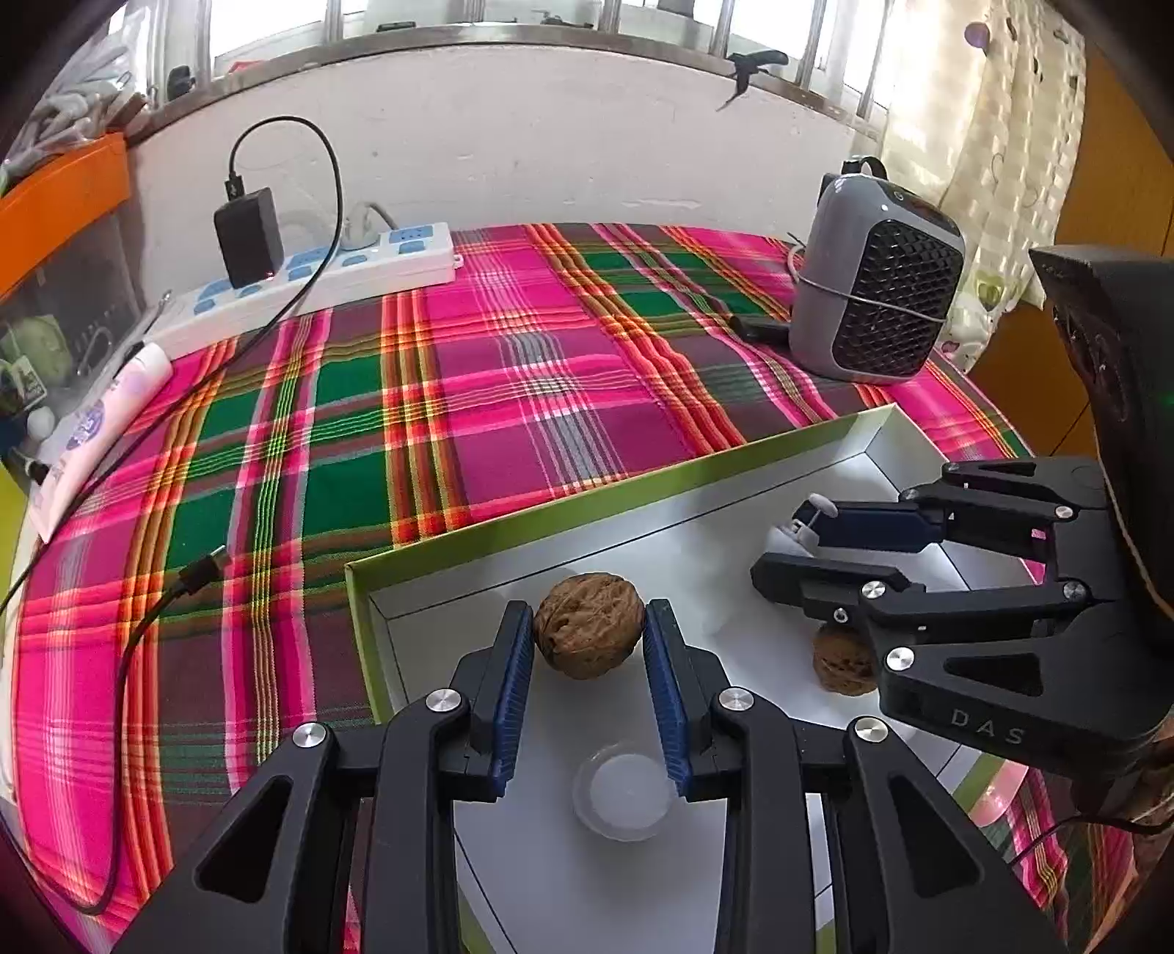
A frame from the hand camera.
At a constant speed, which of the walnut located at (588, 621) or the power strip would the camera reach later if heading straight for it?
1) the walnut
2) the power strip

2)

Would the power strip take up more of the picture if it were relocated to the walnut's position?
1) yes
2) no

1)

